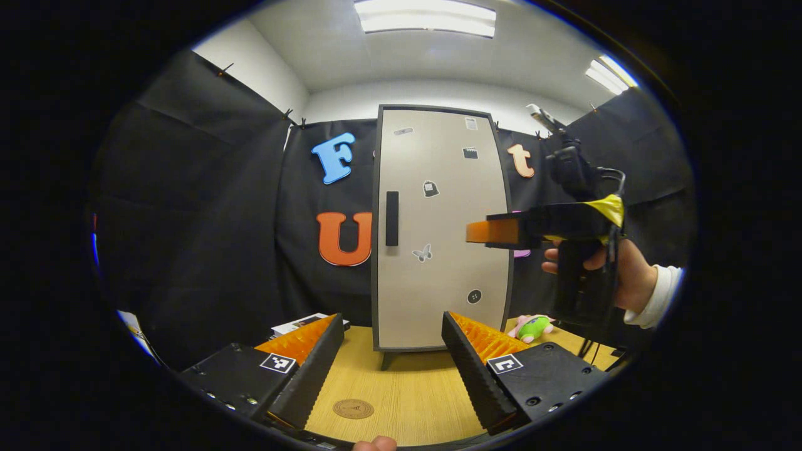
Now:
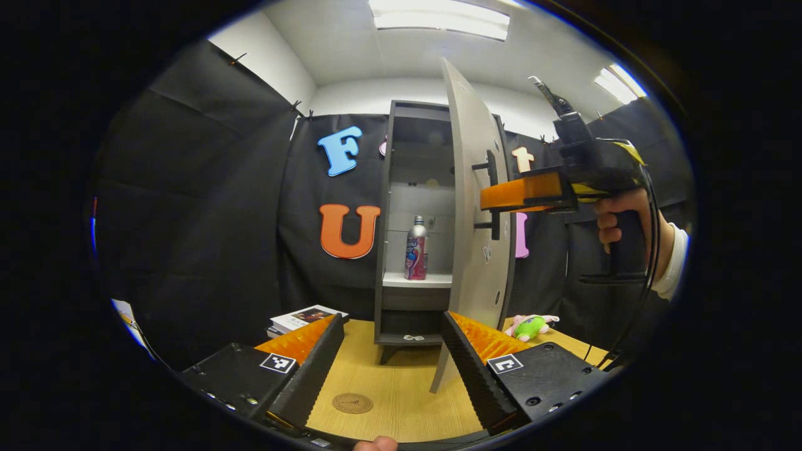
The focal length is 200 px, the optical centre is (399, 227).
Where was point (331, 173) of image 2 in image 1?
[326, 181]
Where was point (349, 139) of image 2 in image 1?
[343, 146]
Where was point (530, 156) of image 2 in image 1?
[526, 153]
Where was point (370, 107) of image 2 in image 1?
[362, 112]
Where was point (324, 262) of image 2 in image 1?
[323, 270]
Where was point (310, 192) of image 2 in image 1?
[306, 201]
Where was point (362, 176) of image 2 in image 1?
[357, 183]
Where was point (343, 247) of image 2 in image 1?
[342, 255]
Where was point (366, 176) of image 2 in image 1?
[362, 183]
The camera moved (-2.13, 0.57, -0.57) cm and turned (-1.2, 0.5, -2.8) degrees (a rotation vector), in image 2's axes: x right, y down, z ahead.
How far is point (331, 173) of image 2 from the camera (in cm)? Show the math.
In image 1: (326, 181)
Lens distortion: too large to triangulate
Depth ≈ 97.4 cm
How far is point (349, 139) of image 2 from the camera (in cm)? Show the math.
In image 1: (343, 146)
Lens distortion: too large to triangulate
Depth ≈ 99.3 cm
